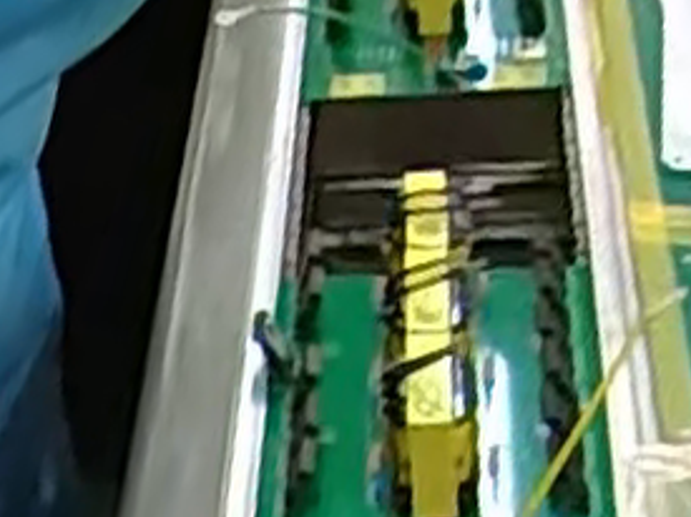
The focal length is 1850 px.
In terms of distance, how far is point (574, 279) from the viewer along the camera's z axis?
739 millimetres

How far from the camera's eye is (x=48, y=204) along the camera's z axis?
2.516 ft

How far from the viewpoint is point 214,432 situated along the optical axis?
2.160 ft

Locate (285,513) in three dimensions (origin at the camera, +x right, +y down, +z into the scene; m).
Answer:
(-0.021, 0.089, 0.649)

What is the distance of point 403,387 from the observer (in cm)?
62.3

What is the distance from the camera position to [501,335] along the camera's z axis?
0.704 meters

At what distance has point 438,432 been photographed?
626 mm

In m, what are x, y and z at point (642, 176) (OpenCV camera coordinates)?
(0.123, -0.034, 0.771)

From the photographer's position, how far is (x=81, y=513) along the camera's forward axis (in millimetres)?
927

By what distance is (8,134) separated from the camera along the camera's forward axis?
1.990 feet

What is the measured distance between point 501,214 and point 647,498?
1.315ft

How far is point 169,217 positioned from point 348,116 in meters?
0.170

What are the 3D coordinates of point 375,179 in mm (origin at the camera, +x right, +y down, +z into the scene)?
(15, -39, 918)

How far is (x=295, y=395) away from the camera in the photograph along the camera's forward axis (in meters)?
0.680
